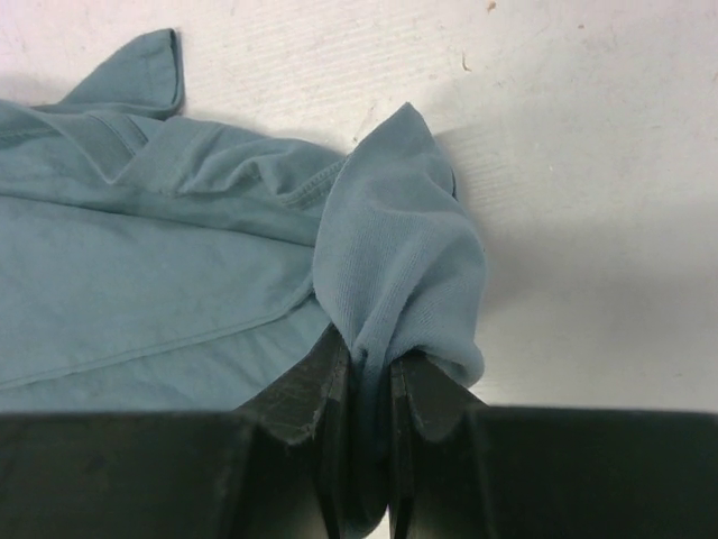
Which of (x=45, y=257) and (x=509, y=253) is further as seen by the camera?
(x=45, y=257)

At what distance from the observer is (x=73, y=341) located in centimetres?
26.8

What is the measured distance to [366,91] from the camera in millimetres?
249

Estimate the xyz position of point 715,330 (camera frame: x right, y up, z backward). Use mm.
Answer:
(163, -28, -213)

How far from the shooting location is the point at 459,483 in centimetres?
4.1

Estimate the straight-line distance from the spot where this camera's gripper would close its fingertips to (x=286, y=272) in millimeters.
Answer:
105

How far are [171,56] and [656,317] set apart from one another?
0.941 feet

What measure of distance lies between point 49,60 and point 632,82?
12.74 inches

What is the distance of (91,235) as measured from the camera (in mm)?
261

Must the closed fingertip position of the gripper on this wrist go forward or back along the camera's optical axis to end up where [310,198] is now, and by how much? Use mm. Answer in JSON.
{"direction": "forward", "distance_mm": 92}

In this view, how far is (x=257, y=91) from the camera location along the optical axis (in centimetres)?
26.4

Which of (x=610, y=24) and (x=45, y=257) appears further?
(x=45, y=257)

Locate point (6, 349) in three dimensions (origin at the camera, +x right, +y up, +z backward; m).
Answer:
(-0.196, -0.045, -0.276)

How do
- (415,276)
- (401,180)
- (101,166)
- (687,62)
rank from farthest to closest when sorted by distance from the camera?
(101,166), (687,62), (401,180), (415,276)

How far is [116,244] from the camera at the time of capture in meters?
0.258

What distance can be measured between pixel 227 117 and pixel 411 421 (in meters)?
0.237

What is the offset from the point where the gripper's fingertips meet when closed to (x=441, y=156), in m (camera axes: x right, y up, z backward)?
(0.033, 0.068, -0.064)

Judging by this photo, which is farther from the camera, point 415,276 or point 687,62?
point 687,62

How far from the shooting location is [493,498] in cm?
3.1

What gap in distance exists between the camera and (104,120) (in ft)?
0.850

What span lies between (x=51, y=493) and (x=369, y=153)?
155mm

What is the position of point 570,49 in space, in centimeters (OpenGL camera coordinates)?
(9.9, 10.2, -22.1)

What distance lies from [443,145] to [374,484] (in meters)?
0.179

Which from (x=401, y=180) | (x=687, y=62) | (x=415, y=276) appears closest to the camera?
(x=415, y=276)

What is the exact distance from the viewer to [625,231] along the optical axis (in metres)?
0.221

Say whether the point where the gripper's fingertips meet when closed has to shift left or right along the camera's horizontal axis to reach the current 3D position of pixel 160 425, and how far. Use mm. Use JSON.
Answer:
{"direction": "left", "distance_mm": 17}

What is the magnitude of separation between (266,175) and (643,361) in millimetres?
200
